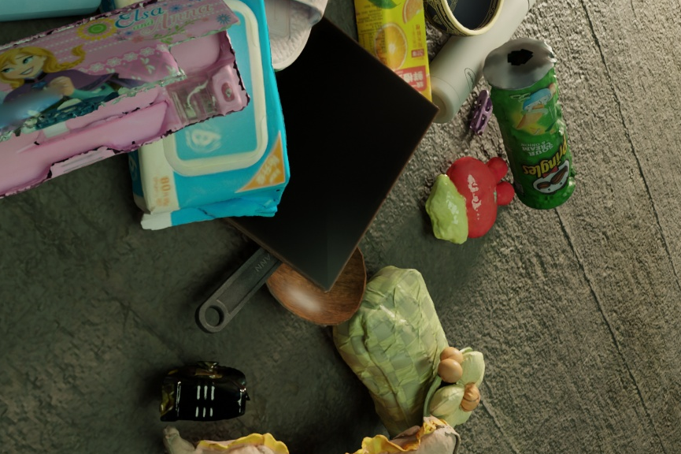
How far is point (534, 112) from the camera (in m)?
0.762
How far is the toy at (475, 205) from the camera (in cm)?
79.9
